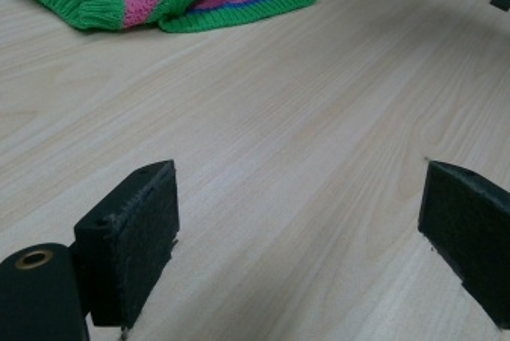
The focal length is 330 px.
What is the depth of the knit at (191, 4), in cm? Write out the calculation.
Real size ≈ 18.8 cm
Endpoints: (46, 4), (307, 4)
Apparent size = 307 - 46 = 261 px
Distance = focal length × real size / apparent size = 330 × 18.8 / 261 = 23.8 cm
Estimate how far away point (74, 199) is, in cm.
14.2
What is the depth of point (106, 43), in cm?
20.2
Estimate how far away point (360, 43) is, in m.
0.260
